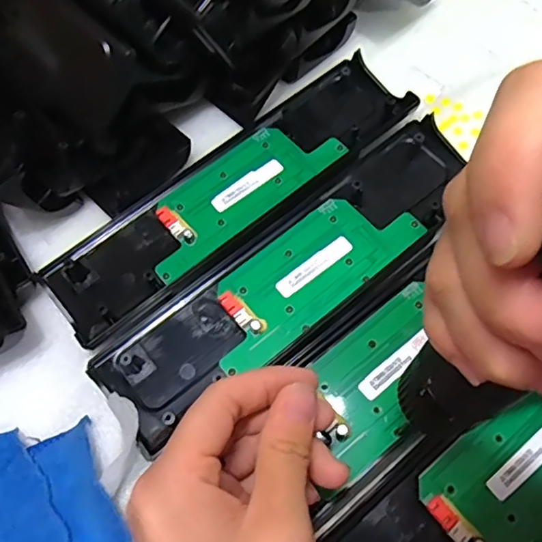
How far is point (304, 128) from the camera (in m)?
0.319
